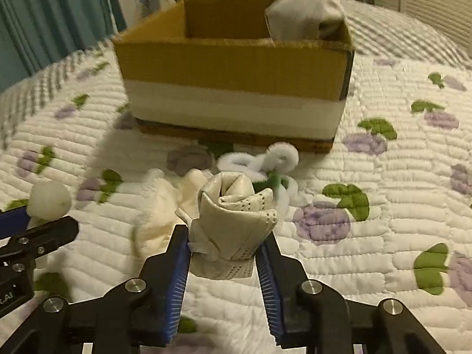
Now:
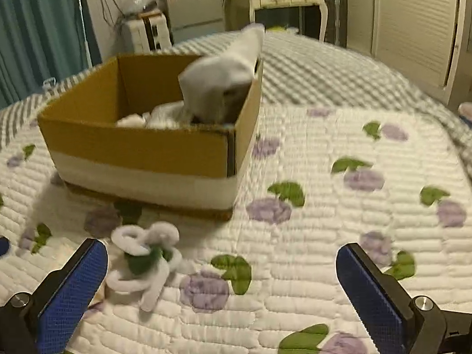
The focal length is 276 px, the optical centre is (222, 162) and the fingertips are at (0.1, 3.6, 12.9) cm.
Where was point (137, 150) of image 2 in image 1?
[242, 71]
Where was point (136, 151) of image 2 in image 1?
[240, 71]
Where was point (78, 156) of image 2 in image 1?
[167, 82]
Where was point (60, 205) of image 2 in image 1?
[130, 148]
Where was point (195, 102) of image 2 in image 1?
[291, 33]
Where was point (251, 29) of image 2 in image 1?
out of view
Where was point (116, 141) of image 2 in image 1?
[218, 61]
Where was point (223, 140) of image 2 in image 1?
[343, 57]
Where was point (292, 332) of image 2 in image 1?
[421, 252]
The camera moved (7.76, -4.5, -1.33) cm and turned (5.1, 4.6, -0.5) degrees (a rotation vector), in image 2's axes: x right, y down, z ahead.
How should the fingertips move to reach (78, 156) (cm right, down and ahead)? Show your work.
Match in image 1: (167, 82)
Lens distortion: too large to triangulate
Depth by eye ≈ 25.5 cm
Right of the camera ≈ -14.7 cm
Down from the camera ≈ -0.7 cm
From the fingertips = (right, down, depth) − fingertips = (-14.7, -0.7, 25.5) − (0.1, 3.6, 12.9) = (-14.8, -4.3, 12.6) cm
Would closing now pinch that exact spot? no
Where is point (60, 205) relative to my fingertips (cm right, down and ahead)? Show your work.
Match in image 1: (130, 148)
Lens distortion: too large to triangulate
Depth by eye ≈ 30.2 cm
Right of the camera ≈ -20.4 cm
Down from the camera ≈ 5.4 cm
From the fingertips = (right, down, depth) − fingertips = (-20.4, 5.4, 30.2) − (0.1, 3.6, 12.9) = (-20.5, 1.8, 17.3) cm
Would closing now pinch that exact spot? no
